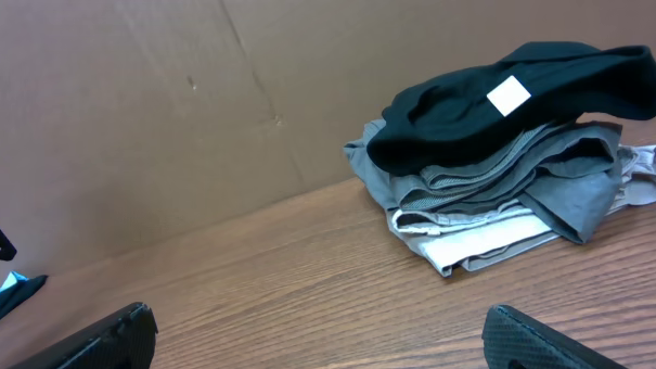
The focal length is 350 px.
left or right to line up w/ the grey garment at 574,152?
I'm going with right.
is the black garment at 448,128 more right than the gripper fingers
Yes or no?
Yes
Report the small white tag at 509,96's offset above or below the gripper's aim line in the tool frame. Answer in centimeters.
Move 2.2 cm up.
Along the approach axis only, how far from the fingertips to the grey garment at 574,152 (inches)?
About 9.0 in along the axis.
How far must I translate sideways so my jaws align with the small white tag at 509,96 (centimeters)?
16.4 cm to the right, roughly.
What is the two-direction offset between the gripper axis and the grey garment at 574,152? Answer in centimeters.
The gripper should go 22.7 cm to the right and 2.5 cm down.
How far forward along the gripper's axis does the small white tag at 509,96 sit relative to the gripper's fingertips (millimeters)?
Still 243 mm.
